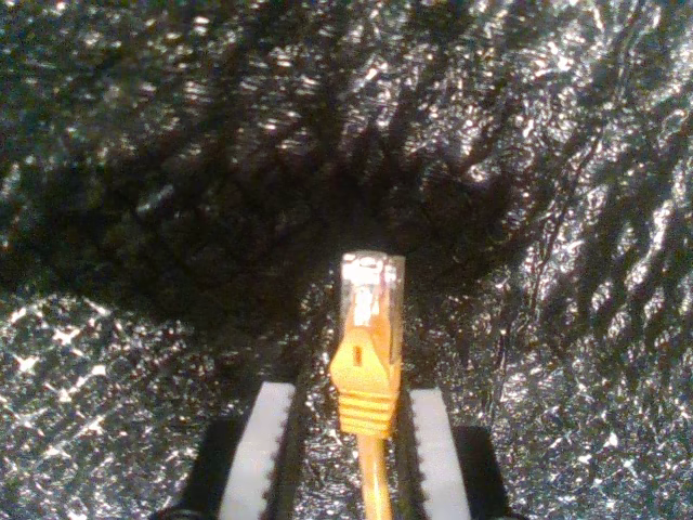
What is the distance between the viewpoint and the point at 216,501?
3.88 inches

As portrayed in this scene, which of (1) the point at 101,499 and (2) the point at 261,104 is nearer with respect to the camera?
(2) the point at 261,104

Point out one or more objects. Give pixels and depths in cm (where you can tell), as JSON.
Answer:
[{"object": "clear plug", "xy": [370, 290]}, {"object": "black bubble wrap mat", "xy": [164, 163], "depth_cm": 12.0}, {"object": "cable", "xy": [367, 374]}]

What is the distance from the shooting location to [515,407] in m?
0.154

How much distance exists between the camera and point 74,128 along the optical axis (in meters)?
0.115

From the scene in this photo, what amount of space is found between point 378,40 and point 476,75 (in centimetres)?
2.0

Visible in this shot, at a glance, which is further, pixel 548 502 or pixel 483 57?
pixel 548 502

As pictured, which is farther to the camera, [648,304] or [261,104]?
[648,304]

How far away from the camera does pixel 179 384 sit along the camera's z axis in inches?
5.38

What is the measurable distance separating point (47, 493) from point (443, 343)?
90 millimetres

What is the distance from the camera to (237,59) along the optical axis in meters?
0.116

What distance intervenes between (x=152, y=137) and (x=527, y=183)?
7.3 centimetres

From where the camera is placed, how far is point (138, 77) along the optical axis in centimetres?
11.4

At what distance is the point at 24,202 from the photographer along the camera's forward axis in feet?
0.387

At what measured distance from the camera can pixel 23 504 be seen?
0.458 feet

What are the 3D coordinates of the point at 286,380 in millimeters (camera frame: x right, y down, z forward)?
(-15, 26, 141)

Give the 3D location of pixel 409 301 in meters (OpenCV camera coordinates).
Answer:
(0.012, 0.009, 0.140)

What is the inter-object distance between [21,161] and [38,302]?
2.7 cm
